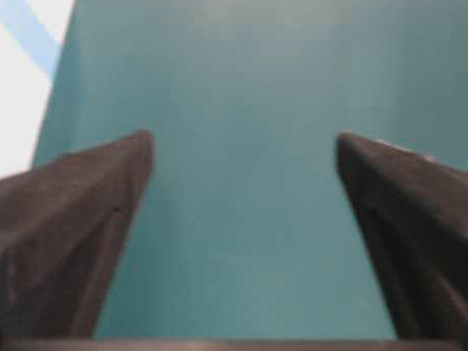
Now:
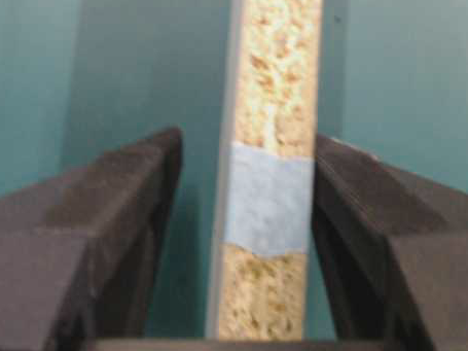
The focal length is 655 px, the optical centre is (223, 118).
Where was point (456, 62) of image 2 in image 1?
out of view
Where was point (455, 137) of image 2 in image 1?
out of view
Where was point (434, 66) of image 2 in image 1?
out of view
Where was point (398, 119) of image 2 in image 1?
out of view
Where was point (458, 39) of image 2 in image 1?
out of view
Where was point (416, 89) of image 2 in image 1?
out of view
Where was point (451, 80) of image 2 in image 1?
out of view
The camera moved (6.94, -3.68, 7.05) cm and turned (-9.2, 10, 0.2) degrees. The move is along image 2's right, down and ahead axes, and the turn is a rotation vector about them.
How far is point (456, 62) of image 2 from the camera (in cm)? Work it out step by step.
Same point in image 1: out of view, so can't triangulate
Estimated depth: about 16.3 cm
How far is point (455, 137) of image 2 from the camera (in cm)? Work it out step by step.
Same point in image 1: out of view, so can't triangulate
Estimated depth: about 15.9 cm
